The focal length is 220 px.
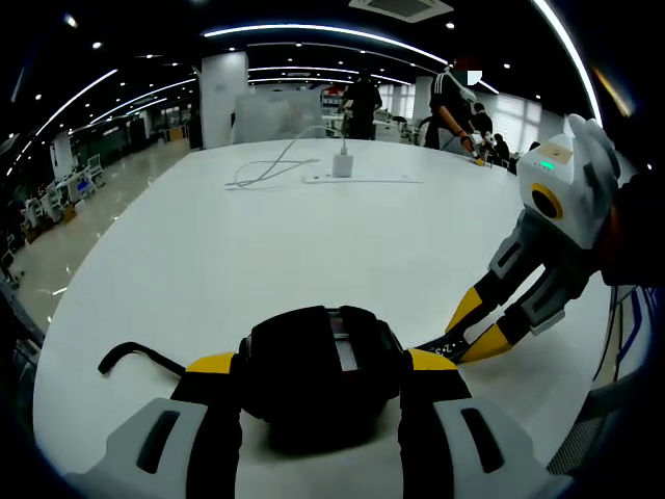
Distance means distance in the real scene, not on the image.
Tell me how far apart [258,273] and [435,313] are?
19.1cm

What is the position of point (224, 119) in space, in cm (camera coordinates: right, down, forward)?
(-220.4, -285.0, 369.7)

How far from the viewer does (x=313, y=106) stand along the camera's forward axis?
36.98 inches

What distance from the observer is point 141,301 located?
17.8 cm

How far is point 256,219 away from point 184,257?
0.403 ft

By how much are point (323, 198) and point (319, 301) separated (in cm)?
23.6

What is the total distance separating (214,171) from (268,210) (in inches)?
13.07

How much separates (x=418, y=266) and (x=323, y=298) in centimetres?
12.6

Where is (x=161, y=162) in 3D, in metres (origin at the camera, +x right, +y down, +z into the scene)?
(-3.303, -1.787, 3.174)

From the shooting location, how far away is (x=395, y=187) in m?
0.470

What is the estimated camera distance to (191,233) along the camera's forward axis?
28.7cm

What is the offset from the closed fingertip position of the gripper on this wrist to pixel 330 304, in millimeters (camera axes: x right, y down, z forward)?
(-1, -10, 90)

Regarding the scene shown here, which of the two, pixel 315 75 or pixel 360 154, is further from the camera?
pixel 315 75

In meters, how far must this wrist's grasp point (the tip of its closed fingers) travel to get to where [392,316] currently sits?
0.099

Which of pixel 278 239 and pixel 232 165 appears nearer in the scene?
pixel 278 239

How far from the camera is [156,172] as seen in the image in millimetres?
2843

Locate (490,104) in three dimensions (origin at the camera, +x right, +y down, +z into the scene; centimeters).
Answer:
(404.1, -369.6, 340.2)

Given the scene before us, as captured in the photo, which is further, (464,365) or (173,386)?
(464,365)

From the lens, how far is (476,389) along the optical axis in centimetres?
13.1

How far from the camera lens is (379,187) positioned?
0.460 m

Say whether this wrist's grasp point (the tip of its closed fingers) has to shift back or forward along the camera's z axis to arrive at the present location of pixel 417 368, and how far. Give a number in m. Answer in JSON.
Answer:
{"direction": "back", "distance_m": 0.032}

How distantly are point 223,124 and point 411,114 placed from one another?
16.208 ft

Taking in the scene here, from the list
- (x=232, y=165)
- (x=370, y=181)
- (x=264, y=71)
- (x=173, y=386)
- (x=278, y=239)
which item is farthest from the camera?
(x=264, y=71)

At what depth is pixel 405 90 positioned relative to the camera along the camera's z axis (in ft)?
15.926

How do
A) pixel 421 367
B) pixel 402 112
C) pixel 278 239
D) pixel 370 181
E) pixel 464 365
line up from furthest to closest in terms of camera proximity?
1. pixel 402 112
2. pixel 370 181
3. pixel 278 239
4. pixel 464 365
5. pixel 421 367

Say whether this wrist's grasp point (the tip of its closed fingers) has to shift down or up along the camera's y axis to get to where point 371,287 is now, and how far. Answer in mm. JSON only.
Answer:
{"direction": "up", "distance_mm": 23}

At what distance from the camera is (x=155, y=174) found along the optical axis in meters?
2.769
